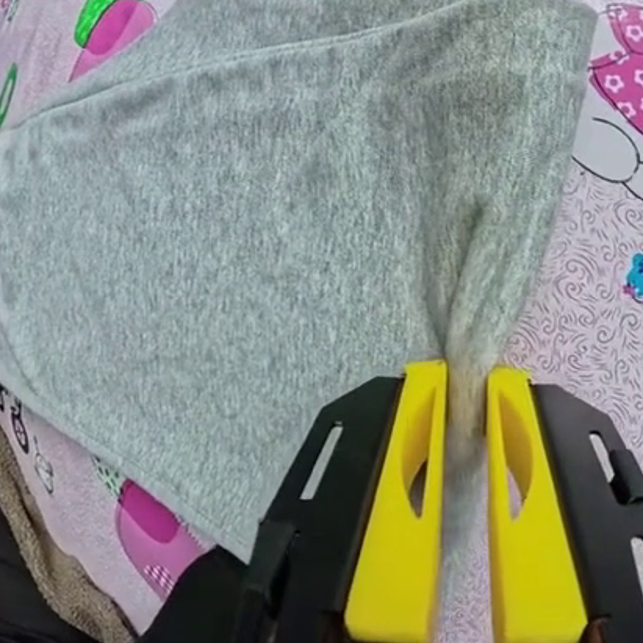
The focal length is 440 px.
the spot at pixel x=568, y=69 camera depth (centimetres): 17.9
camera range to the spot at pixel x=185, y=373 (centimetres): 37.6
more distant: the spot at pixel x=274, y=60 or the spot at pixel x=201, y=122: spot at pixel x=201, y=122
d(the spot at pixel x=93, y=537, the spot at pixel x=351, y=321) (centimetres): 60.1
